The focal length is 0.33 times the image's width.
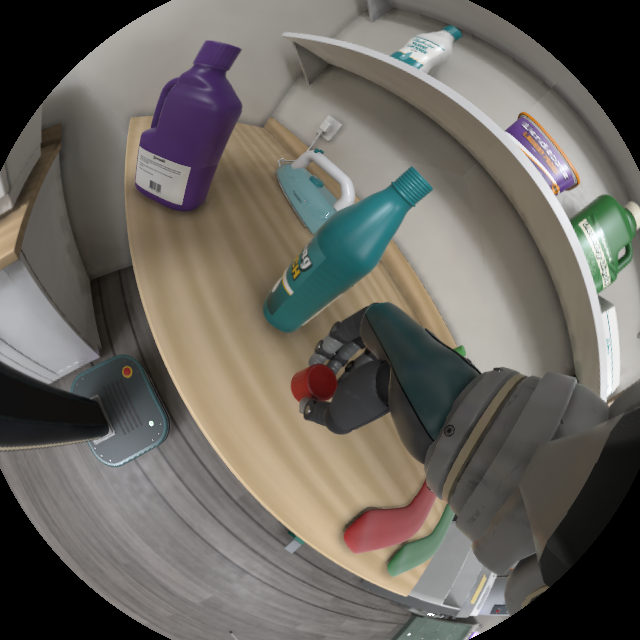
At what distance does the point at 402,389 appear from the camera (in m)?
0.077

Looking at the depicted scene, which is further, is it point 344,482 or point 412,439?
point 344,482

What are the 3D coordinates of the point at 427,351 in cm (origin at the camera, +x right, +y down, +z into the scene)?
(4.5, 1.3, 8.1)

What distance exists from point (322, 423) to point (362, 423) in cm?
3.4

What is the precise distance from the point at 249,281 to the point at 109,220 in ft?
3.285

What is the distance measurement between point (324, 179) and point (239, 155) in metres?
0.303

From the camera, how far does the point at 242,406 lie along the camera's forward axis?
23.1 cm

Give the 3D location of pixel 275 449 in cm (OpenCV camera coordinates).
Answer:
(-5.6, 16.2, 22.8)

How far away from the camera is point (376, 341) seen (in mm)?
111

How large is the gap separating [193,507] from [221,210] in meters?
1.228

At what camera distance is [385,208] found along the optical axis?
16.4 cm

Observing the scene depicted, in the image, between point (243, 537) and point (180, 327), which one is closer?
point (180, 327)

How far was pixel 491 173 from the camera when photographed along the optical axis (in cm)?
31.0

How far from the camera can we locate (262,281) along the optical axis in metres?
0.329

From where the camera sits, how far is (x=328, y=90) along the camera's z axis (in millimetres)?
457

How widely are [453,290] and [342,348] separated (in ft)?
1.619

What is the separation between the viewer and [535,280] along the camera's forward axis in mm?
343

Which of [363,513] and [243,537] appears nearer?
[363,513]

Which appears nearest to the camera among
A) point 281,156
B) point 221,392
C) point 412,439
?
point 412,439

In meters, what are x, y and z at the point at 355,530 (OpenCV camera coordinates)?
(0.053, 0.315, 0.203)

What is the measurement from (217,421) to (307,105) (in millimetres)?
1022

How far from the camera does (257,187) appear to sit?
43.5 cm

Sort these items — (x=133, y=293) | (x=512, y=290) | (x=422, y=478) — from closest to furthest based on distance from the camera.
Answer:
1. (x=422, y=478)
2. (x=512, y=290)
3. (x=133, y=293)
